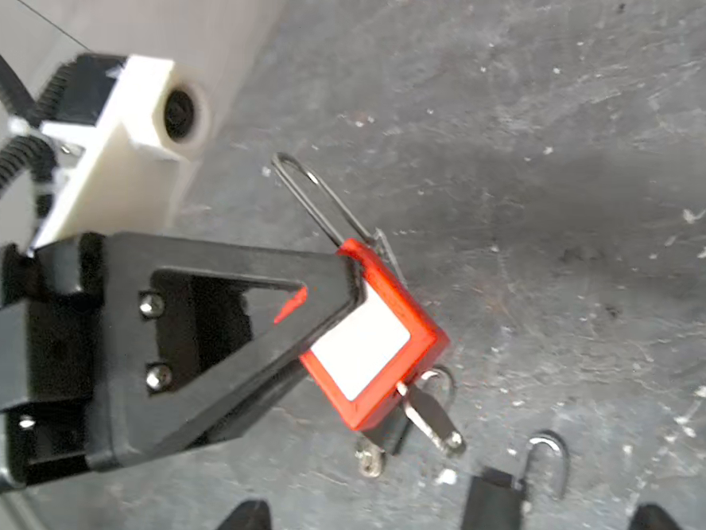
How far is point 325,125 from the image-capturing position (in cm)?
56.5

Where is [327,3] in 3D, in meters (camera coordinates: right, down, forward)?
(-0.028, -0.310, 0.669)

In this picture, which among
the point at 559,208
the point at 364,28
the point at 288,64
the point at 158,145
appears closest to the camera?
the point at 158,145

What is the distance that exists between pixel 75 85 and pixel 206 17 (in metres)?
0.622

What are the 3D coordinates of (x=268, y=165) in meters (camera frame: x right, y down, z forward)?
(-0.086, -0.103, 0.605)

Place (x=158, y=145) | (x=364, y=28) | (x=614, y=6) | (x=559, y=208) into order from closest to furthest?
(x=158, y=145) → (x=559, y=208) → (x=614, y=6) → (x=364, y=28)

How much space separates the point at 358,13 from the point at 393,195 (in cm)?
26.9

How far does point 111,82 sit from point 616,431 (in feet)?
0.916

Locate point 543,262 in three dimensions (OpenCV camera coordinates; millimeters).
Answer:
(126, -2, 336)

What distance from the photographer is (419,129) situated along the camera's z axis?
0.466 meters

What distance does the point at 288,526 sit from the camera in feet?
1.308

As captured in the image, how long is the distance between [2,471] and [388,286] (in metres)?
0.111

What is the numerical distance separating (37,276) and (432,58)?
39.8 centimetres

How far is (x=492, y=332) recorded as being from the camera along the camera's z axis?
0.344 m

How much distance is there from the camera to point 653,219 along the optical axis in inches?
11.60

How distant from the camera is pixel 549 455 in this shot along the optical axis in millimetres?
291

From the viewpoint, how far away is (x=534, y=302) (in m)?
0.330

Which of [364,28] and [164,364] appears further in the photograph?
[364,28]

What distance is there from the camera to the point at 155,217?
23.9 centimetres

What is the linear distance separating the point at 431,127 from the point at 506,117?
0.249ft

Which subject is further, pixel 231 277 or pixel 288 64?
pixel 288 64

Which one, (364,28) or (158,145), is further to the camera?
(364,28)

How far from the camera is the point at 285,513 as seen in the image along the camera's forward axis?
404mm
